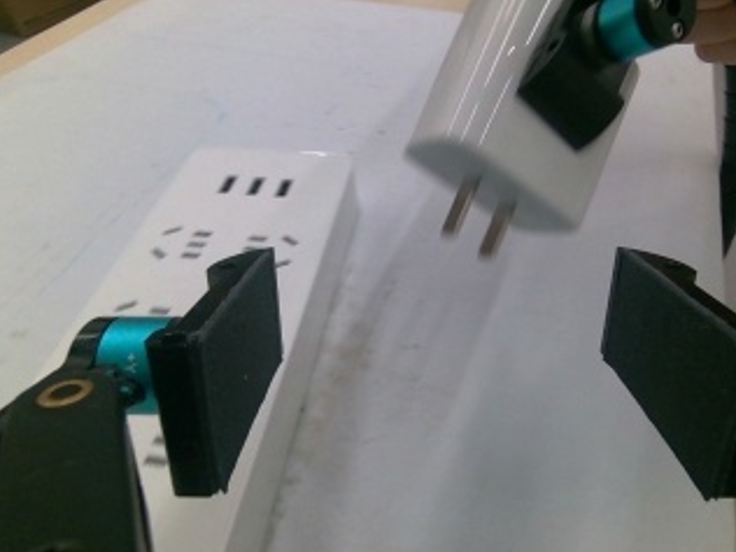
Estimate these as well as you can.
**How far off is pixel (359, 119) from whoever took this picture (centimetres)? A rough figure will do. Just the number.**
33

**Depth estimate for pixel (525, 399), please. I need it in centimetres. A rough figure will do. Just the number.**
19

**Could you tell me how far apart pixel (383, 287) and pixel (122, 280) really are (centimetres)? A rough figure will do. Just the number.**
11

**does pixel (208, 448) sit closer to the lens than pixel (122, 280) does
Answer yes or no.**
yes

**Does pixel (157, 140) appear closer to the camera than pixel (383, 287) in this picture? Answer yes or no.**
no

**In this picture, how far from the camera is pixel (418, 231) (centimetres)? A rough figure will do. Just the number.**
26

